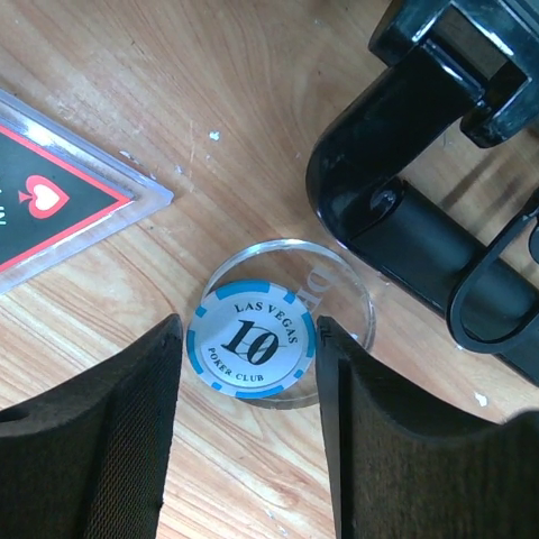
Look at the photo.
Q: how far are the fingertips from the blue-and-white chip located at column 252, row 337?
approximately 0.9 cm
